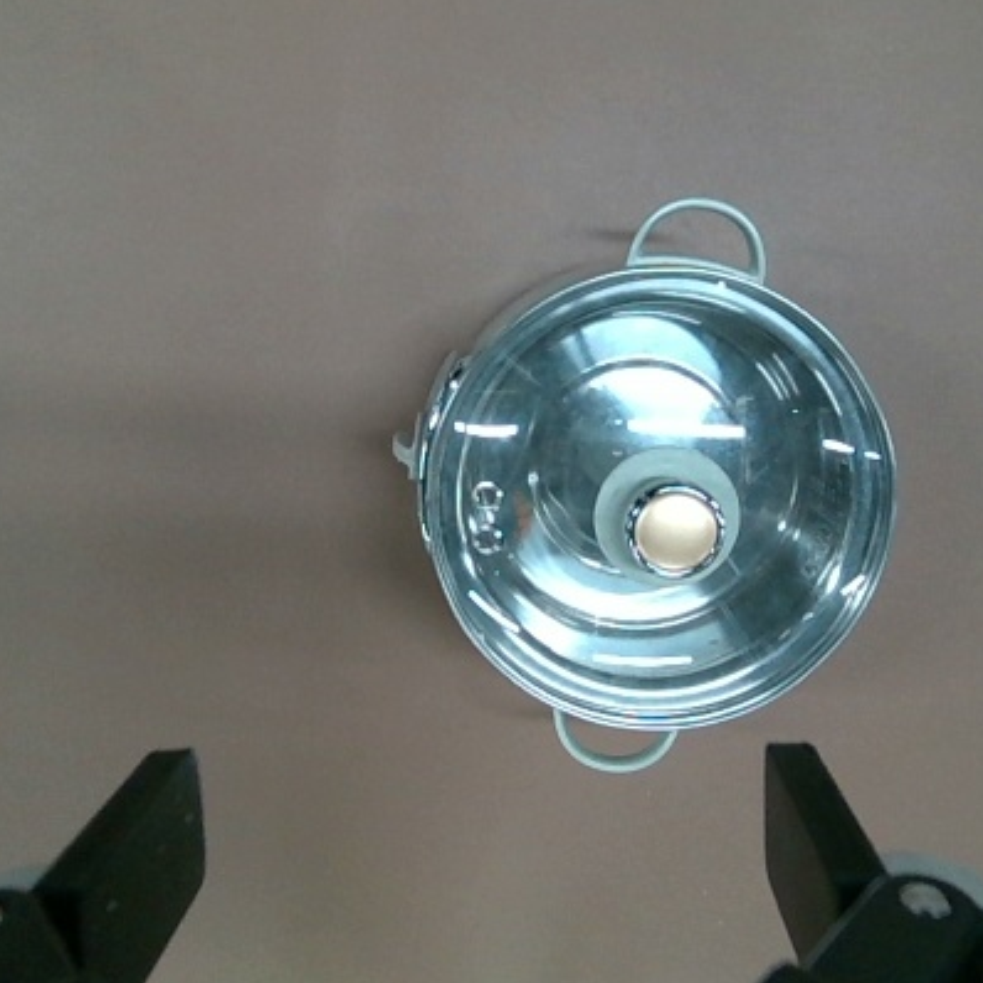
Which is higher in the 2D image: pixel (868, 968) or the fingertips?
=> The fingertips are higher in the 2D image.
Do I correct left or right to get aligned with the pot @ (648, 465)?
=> The side of the gripper that the pot @ (648, 465) is on is the right.
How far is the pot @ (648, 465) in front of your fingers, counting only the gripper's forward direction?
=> In the gripper's forward direction, the gap from the tips to the pot @ (648, 465) measures 10.9in.
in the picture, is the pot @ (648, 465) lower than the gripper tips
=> No.
